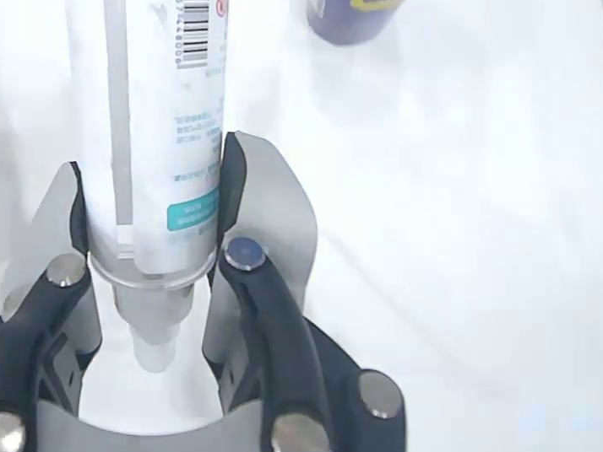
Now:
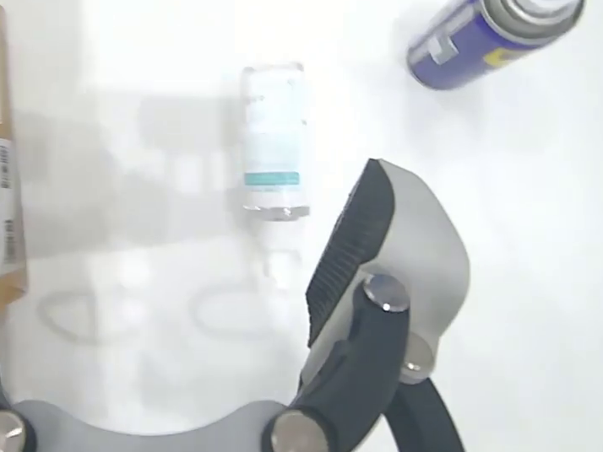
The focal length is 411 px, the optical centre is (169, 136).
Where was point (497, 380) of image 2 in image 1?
[445, 364]
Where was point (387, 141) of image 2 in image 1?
[296, 109]
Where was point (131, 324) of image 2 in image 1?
hidden
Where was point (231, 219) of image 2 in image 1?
hidden
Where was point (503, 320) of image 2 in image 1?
[447, 297]
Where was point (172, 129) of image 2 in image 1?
[78, 124]
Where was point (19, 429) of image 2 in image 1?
on the gripper
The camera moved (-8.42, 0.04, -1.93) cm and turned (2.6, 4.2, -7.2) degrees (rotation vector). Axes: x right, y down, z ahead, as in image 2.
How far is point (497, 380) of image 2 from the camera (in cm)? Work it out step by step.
Match in image 1: (445, 364)
Lens distortion: too large to triangulate
Depth ≈ 23.7 cm
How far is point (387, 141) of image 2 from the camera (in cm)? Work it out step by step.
Match in image 1: (296, 109)
Lens distortion: small
Without the rotation = (296, 109) rotated by (-2.6, -4.2, 7.2) degrees = (265, 142)
Disparity in x = 265 − 387 = -122 px
Pixels from centre = 265 − 169 = 96 px
Depth = (focal length × move right − pixels from centre × move ahead) ÷ disparity = (411 × (-8.42) − 96 × (-1.93)) ÷ (-122) = (-3460.62 − (-185.28)) ÷ (-122) = -3275.34 ÷ (-122) = 26.8 cm
